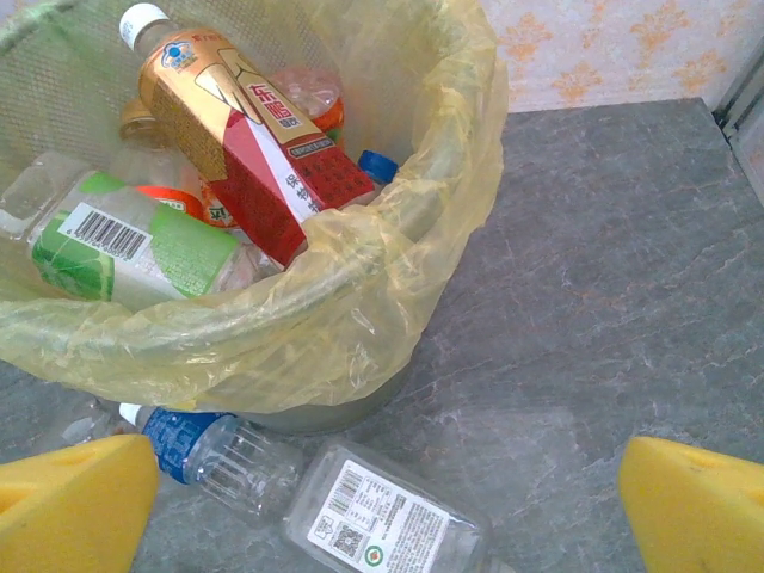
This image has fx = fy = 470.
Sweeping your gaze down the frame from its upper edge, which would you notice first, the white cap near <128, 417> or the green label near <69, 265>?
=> the green label
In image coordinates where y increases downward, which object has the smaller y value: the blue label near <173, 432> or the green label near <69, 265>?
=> the green label
